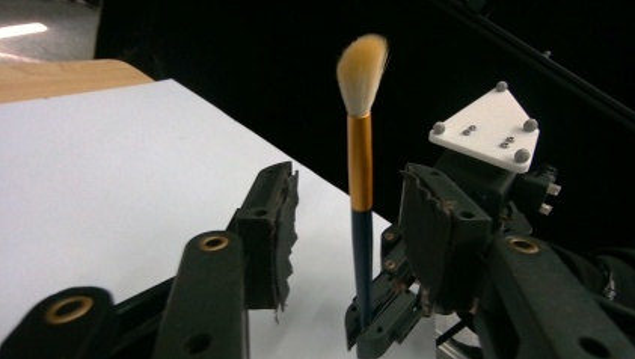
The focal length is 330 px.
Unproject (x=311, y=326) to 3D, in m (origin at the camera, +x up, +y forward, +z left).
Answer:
(-0.131, 0.291, 0.005)

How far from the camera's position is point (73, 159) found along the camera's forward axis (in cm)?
30.5

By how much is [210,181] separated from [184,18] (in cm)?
113.0

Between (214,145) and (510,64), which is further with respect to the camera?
(510,64)

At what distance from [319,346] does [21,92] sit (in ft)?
1.39

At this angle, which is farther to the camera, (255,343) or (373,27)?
(373,27)

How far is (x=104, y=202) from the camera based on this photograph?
0.935 feet

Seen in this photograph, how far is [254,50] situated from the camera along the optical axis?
3.842 feet

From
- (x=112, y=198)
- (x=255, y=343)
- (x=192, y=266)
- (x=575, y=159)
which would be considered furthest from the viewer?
(x=575, y=159)

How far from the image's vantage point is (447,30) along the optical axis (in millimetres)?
941

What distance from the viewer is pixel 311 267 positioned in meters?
0.35

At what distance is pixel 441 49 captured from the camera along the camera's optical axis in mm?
961

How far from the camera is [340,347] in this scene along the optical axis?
0.29m

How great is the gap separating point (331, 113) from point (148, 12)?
0.80 meters

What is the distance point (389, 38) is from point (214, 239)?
1.06m

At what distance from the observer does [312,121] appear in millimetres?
1173

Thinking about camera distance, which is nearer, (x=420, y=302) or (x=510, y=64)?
(x=420, y=302)

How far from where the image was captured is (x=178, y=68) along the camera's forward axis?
133.7 cm

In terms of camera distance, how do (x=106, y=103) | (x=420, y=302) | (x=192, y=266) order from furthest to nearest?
(x=106, y=103) → (x=420, y=302) → (x=192, y=266)

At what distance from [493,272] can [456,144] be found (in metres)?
0.13

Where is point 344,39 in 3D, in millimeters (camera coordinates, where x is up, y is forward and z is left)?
(447, 1047, -87)

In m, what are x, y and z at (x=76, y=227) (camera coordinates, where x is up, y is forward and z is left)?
(-0.037, 0.256, 0.190)

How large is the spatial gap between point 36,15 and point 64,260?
212.2 cm
